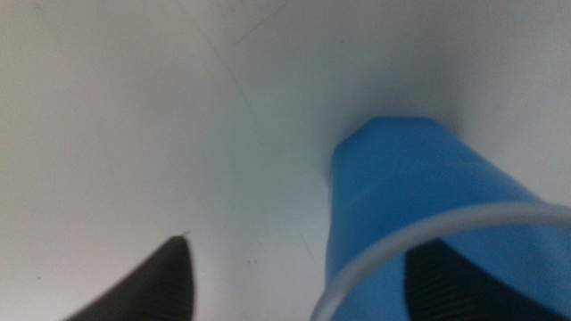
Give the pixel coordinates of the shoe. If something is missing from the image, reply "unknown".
unknown
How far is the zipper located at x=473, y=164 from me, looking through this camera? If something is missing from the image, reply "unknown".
unknown
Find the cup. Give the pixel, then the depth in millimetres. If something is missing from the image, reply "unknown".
x=419, y=186, 125 millimeters
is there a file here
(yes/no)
No.
